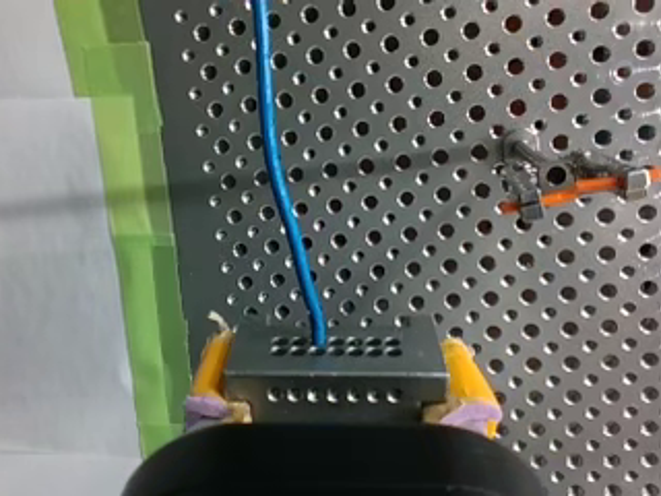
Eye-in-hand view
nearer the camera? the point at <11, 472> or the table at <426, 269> The table at <426, 269>
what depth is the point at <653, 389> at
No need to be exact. 34 centimetres
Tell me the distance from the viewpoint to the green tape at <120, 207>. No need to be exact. 38 centimetres
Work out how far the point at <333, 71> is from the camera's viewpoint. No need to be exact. 33 centimetres
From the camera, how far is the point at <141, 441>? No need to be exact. 41 centimetres
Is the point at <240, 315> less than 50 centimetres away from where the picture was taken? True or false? True
